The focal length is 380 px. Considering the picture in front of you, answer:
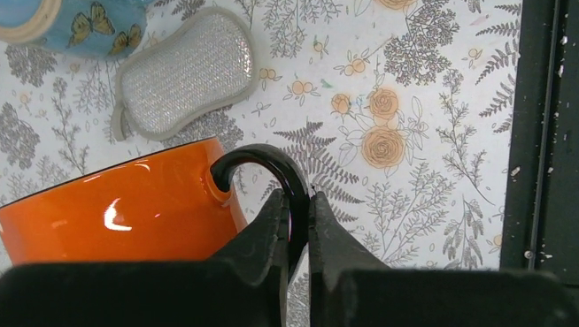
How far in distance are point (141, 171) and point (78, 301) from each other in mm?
96

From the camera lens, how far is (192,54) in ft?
1.196

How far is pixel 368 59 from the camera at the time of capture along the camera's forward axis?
350mm

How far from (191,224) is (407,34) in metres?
0.287

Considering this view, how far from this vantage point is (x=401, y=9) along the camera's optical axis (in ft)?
1.110

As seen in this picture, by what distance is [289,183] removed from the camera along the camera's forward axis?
13.3 centimetres

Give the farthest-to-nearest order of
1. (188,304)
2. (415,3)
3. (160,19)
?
(160,19) > (415,3) > (188,304)

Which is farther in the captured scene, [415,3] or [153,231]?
[415,3]

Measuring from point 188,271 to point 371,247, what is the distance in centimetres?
35.7

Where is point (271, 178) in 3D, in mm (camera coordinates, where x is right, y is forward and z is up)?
(-18, 382, -14)

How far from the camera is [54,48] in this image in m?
0.314

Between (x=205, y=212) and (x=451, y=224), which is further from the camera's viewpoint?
(x=451, y=224)

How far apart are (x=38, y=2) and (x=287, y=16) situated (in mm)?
200

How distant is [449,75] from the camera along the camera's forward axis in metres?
0.338

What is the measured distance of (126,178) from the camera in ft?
0.404

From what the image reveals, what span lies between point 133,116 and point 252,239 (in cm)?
33.1

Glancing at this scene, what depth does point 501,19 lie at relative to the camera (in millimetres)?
323

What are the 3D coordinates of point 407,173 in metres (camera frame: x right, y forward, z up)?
(0.112, 0.357, -0.009)

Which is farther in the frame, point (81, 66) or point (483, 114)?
point (81, 66)

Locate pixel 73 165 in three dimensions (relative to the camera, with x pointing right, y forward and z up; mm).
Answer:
(-237, 426, -2)

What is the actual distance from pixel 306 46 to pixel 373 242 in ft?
0.658

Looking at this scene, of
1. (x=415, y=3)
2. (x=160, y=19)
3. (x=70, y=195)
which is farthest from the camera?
(x=160, y=19)

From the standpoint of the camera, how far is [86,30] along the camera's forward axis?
1.045 ft
